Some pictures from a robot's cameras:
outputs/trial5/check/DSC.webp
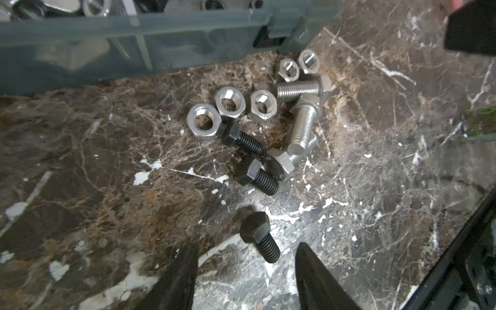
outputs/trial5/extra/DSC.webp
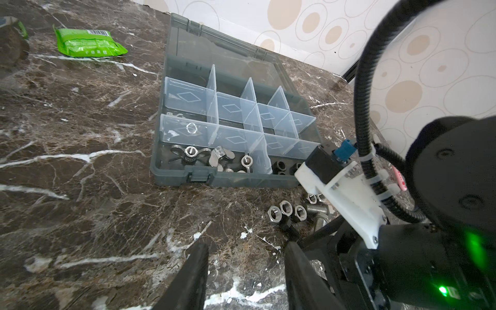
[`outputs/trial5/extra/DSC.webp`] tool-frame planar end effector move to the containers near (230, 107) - 2.4 cm to the left; 2.0 cm up.
